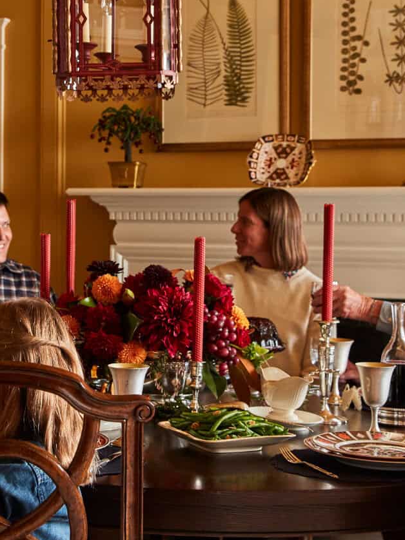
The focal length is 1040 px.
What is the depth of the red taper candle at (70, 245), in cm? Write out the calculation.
Opposite edges: (71, 197), (70, 294)
Actual size ≈ 22.5 cm
Size in pixels = sqrt((71 - 70)^2 + (294 - 197)^2) = 97 px
Distance = focal length * actual size / size in pixels = 1040 * 22.5 / 97 = 241.2 cm
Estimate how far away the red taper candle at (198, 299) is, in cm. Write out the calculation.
Opposite edges: (200, 236), (198, 362)
Actual size ≈ 25.1 cm
Size in pixels = sqrt((200 - 198)^2 + (362 - 236)^2) = 126 px
Distance = focal length * actual size / size in pixels = 1040 * 25.1 / 126 = 207.2 cm
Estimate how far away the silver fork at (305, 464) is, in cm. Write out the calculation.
Opposite edges: (281, 451), (336, 480)
Actual size ≈ 11.0 cm
Size in pixels = sqrt((336 - 281)^2 + (480 - 451)^2) = 62 px
Distance = focal length * actual size / size in pixels = 1040 * 11.0 / 62 = 184.5 cm
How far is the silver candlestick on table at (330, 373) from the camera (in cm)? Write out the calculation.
Opposite edges: (322, 321), (331, 425)
Actual size ≈ 22.8 cm
Size in pixels = sqrt((331 - 322)^2 + (425 - 321)^2) = 104 px
Distance = focal length * actual size / size in pixels = 1040 * 22.8 / 104 = 228.0 cm
